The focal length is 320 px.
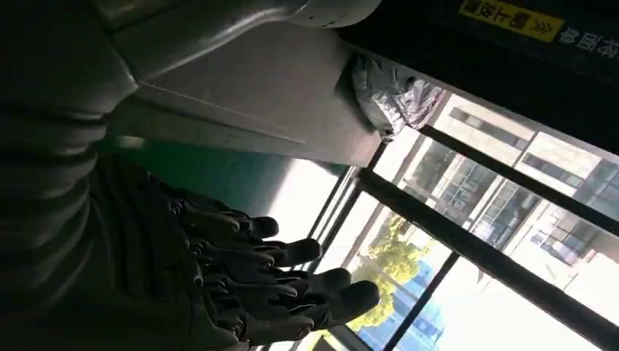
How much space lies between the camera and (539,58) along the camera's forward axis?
289 mm

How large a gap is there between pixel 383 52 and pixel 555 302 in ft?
9.42

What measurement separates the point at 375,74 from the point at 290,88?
14.8cm

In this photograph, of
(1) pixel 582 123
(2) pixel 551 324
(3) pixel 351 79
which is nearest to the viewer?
(1) pixel 582 123

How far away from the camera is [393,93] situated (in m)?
0.49

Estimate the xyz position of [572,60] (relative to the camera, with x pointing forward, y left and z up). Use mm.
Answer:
(277, -232, 104)

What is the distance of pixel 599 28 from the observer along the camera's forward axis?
10.66 inches

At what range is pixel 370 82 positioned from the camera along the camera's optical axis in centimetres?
47.4

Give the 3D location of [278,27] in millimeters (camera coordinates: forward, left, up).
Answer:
(306, 31, 146)

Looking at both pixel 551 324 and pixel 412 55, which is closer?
pixel 412 55

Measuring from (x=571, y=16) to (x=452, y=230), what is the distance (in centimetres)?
274.7

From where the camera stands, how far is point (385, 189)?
10.046 feet

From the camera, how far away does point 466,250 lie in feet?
8.82

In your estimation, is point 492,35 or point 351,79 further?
point 351,79

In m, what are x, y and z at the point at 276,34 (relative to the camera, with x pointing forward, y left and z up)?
(0.308, 0.033, 0.141)

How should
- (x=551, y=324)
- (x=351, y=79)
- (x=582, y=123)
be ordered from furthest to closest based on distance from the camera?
(x=551, y=324) > (x=351, y=79) > (x=582, y=123)

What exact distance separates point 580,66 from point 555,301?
9.274ft

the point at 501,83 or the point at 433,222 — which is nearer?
the point at 501,83

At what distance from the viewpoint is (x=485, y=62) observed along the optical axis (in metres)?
0.31

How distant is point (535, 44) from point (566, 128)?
0.08 m

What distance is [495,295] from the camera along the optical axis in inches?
101.10

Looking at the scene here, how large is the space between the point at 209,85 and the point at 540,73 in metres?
0.30

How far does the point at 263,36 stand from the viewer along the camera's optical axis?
11.71 inches
